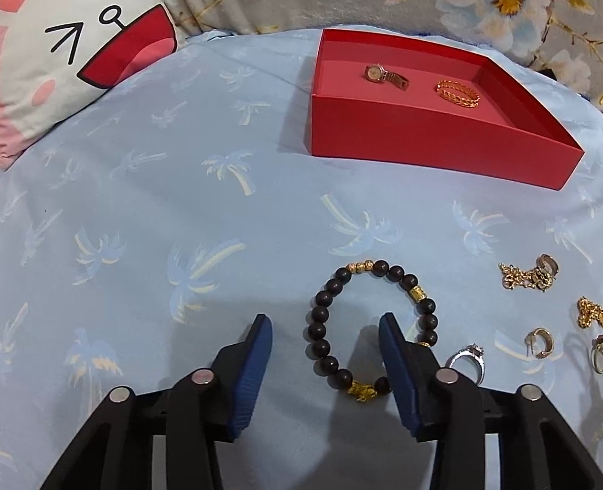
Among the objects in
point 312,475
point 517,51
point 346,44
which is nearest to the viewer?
point 312,475

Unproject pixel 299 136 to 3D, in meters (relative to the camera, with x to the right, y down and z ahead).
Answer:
(-0.002, -0.086, 0.223)

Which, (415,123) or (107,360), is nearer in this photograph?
(107,360)

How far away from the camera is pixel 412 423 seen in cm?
6.4

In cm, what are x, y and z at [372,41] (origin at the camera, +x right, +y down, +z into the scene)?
(8.9, -27.0, 31.3)

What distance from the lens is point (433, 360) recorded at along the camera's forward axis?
0.268ft

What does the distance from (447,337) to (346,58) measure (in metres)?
0.366

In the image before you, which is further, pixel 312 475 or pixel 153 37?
pixel 153 37

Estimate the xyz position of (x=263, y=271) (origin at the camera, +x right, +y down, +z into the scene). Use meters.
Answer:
(-0.019, 0.013, 0.147)

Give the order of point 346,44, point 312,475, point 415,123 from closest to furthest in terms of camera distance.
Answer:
point 312,475
point 415,123
point 346,44

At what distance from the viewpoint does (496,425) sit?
57mm

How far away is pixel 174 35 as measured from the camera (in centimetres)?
36.6

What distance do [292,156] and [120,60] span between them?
34.9 cm

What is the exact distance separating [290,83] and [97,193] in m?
0.224

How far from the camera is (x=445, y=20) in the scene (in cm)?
36.0

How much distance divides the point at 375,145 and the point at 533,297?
146 mm

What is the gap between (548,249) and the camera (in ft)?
0.501

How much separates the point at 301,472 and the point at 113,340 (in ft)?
0.351

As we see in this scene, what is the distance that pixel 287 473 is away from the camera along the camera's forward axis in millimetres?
89

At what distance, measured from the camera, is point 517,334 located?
0.119 m

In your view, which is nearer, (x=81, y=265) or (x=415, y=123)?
(x=81, y=265)

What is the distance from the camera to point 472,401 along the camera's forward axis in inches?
2.34

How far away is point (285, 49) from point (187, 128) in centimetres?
21.8
